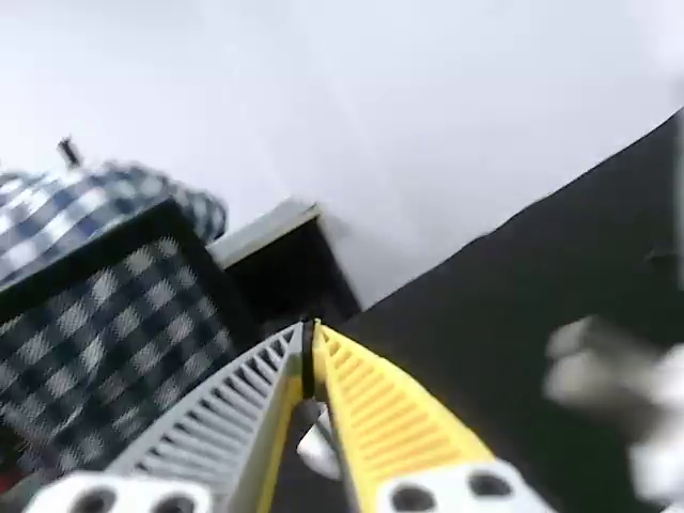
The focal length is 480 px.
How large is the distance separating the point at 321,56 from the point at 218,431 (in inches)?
47.30

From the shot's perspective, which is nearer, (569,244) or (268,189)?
(569,244)

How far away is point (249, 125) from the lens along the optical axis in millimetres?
1398

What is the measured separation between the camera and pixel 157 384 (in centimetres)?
57.9

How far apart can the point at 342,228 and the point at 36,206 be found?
933mm

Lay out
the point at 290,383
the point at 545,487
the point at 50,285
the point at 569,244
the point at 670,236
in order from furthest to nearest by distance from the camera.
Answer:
the point at 50,285 → the point at 569,244 → the point at 670,236 → the point at 545,487 → the point at 290,383

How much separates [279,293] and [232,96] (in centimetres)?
59.4

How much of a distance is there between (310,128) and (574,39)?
763 millimetres

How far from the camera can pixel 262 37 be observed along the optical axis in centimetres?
123.7

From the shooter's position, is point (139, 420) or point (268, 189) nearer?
point (139, 420)

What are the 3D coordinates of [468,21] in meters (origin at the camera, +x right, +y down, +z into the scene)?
(0.232, -0.383, 0.814)

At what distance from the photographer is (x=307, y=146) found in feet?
4.489

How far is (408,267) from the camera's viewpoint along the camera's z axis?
1471mm

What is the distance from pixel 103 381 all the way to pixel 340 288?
3.423 ft

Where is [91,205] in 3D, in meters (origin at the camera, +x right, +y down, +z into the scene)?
(-0.336, -0.064, 0.686)

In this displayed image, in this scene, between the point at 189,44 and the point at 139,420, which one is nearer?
the point at 139,420

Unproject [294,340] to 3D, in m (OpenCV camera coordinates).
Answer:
(-0.009, 0.023, 0.122)

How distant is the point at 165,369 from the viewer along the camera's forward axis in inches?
22.76

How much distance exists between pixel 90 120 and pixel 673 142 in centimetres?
153.5

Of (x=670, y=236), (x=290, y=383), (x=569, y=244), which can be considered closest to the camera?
(x=290, y=383)

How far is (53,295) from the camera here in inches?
20.16

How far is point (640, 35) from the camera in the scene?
1.951 feet

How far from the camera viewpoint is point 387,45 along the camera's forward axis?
3.333 feet
